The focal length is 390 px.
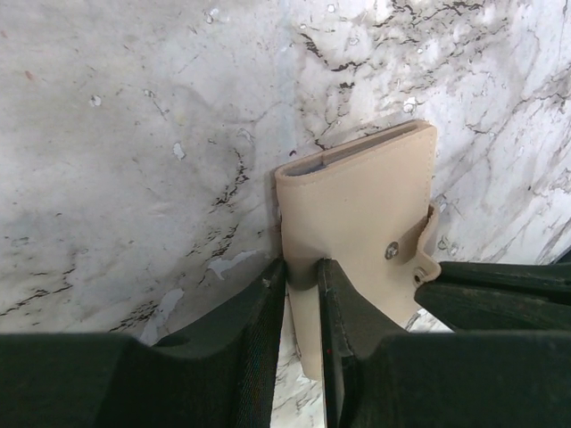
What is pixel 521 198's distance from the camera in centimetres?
27.1

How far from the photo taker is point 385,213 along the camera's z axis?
0.158m

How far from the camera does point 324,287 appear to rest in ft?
0.362

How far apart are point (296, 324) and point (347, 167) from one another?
0.239 feet

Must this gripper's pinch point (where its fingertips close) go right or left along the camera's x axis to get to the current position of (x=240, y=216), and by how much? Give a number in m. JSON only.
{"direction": "left", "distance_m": 0.021}

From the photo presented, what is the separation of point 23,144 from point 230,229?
0.061 metres

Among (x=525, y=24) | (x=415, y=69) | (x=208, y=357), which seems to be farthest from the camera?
(x=525, y=24)

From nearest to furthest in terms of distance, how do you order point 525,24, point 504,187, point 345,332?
point 345,332, point 525,24, point 504,187

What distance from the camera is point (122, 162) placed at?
0.104m

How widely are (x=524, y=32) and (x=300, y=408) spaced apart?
0.229 m

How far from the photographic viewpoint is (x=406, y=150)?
0.152 meters

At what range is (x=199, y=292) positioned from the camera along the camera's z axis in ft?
0.442

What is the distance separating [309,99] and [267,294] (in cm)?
6.6

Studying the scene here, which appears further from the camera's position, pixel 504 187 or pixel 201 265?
pixel 504 187

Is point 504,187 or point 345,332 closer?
point 345,332

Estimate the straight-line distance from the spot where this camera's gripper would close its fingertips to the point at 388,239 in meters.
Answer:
0.043

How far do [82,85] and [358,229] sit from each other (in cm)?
10.2

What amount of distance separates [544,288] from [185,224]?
12.3cm

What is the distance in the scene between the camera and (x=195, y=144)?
11.3 centimetres

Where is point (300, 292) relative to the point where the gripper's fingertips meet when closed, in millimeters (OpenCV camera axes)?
(0, 11, 6)

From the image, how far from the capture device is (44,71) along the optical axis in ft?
0.286

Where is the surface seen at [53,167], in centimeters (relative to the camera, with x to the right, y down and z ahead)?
(-5.4, -1.1, 9.6)

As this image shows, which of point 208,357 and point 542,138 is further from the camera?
point 542,138

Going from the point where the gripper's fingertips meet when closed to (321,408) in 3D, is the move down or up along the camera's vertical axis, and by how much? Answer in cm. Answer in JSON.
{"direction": "down", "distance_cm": 9.1}

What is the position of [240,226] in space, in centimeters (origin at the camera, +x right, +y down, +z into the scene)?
(-1.5, 0.4, 13.4)

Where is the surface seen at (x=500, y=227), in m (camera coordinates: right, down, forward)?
(0.158, 0.010, 0.270)

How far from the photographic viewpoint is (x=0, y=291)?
9.9cm
